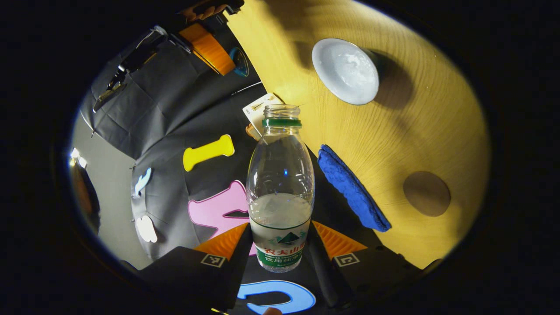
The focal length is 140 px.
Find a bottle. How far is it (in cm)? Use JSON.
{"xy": [281, 177], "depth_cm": 9.6}
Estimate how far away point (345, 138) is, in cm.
23.3
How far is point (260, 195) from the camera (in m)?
0.099
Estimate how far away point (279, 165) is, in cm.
9.6
